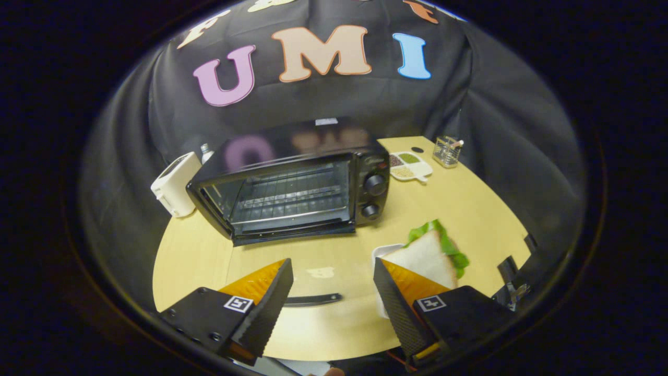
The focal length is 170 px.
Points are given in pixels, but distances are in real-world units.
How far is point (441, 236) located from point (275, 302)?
20.3cm

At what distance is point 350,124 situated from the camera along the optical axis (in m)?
0.342

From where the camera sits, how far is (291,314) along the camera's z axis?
8.18 inches

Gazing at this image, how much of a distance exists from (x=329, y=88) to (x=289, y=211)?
0.552 m

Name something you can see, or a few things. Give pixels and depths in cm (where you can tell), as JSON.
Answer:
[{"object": "wire rack", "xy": [289, 201]}, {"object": "black toaster oven", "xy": [293, 180]}, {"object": "clear glass holder", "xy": [448, 152]}, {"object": "white plate", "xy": [380, 252]}, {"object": "white appliance", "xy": [174, 184]}, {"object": "small bottle", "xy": [206, 152], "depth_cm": 38.1}]

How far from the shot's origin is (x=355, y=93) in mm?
567

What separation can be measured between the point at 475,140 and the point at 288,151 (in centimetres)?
104.5

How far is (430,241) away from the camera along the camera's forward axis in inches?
7.28

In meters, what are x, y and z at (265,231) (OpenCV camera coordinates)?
(-0.146, 0.084, 0.316)

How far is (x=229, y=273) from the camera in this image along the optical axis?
266mm

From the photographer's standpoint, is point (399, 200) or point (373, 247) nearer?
point (373, 247)

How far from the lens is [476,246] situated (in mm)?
273

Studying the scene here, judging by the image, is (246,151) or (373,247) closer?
(246,151)

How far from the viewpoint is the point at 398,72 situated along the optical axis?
1.636ft

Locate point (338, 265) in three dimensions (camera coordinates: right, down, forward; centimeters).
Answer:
(0.0, 14.7, 28.8)

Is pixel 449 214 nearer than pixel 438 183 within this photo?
Yes

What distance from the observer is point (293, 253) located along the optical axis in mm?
313

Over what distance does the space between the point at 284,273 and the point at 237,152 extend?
0.267 metres
